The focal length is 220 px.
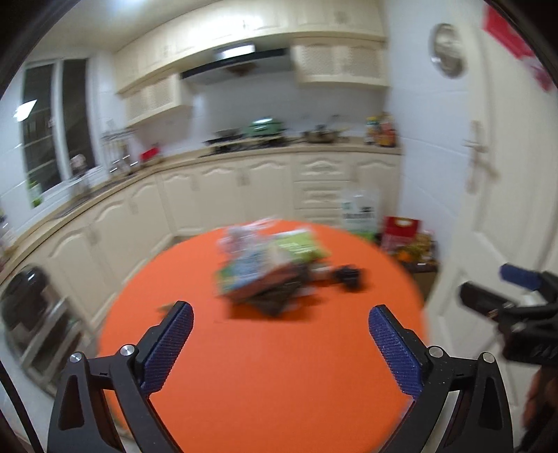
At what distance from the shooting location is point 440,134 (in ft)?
2.700

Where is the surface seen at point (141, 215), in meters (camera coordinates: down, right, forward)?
(-0.187, -1.128, 1.576)

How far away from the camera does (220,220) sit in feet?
6.503

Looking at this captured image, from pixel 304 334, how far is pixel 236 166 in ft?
5.418

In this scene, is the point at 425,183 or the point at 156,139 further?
the point at 156,139

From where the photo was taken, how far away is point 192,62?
4.887ft

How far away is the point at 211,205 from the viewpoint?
1923 millimetres

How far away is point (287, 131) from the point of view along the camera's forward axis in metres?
1.973

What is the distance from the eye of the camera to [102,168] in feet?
5.204

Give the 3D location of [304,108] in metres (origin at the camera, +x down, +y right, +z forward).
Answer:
(-1.216, 0.243, 1.839)

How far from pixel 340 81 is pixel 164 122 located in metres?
1.917

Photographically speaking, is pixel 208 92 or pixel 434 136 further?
pixel 208 92

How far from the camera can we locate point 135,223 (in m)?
1.512

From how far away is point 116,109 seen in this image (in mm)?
1597

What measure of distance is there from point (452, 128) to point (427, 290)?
0.860 m

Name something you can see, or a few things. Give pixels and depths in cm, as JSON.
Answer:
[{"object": "range hood", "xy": [234, 52], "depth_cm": 138.5}]

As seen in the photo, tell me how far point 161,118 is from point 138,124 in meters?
0.286

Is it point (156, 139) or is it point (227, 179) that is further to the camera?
point (156, 139)
